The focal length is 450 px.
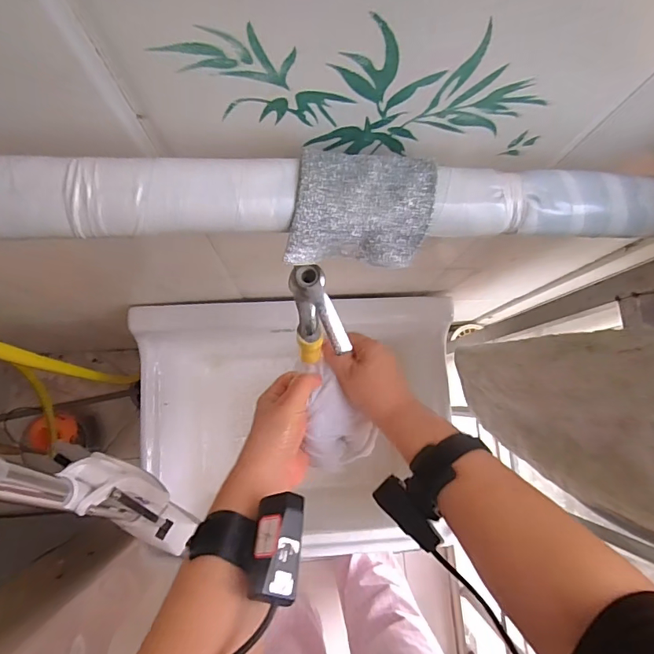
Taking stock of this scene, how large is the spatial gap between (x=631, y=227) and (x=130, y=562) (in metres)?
0.82

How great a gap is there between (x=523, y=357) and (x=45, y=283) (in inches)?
39.62

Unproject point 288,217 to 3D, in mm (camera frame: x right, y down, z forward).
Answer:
(-23, -66, 272)

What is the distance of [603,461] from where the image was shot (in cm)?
47.9

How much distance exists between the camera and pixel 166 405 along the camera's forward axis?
798mm

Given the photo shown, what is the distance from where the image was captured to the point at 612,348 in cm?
44.0

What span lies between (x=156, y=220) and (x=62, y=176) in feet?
0.16

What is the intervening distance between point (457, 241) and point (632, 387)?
1.009 feet

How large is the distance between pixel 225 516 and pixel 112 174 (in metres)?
0.26

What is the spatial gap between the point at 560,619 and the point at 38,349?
4.077ft

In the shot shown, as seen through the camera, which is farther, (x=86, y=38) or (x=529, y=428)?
(x=529, y=428)

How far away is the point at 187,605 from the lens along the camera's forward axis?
1.020 ft

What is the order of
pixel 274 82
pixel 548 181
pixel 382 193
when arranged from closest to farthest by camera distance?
pixel 274 82
pixel 382 193
pixel 548 181

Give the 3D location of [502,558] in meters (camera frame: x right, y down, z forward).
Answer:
(0.128, 0.168, 0.329)

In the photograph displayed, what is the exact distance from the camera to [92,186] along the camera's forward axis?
0.24 m

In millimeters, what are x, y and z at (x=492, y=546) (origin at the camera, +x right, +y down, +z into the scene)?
(123, 164, 338)

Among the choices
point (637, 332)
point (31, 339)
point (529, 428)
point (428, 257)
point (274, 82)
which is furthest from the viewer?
point (31, 339)

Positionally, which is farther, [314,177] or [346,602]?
[346,602]

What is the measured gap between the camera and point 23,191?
235 millimetres

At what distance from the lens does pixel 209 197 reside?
0.26 m

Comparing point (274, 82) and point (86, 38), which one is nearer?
point (86, 38)

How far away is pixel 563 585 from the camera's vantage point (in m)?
0.29

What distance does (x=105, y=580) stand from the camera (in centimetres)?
68.7
